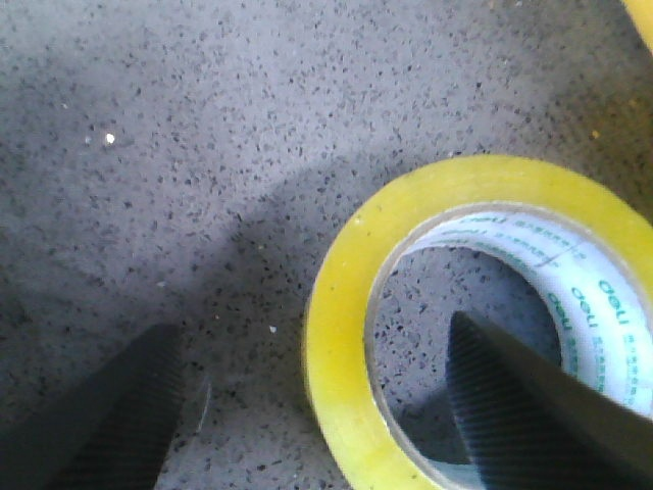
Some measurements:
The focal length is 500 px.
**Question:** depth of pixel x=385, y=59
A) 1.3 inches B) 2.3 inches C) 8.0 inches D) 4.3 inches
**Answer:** C) 8.0 inches

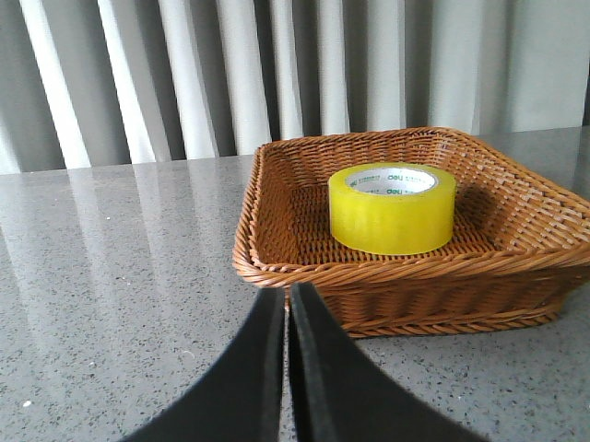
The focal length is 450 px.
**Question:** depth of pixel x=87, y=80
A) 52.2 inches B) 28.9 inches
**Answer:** B) 28.9 inches

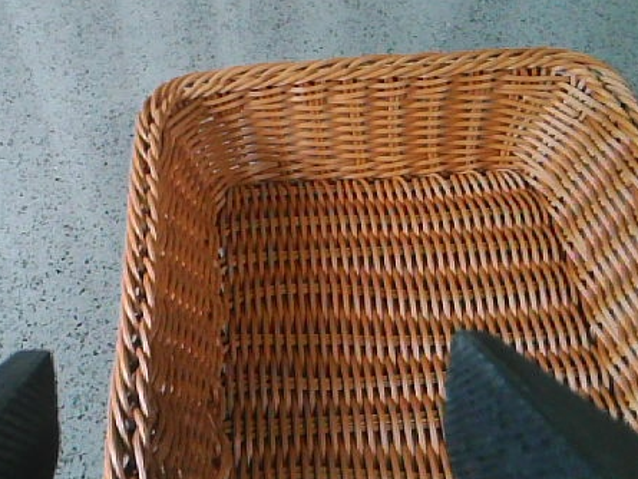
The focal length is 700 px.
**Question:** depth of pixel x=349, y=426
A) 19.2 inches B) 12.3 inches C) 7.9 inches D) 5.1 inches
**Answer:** B) 12.3 inches

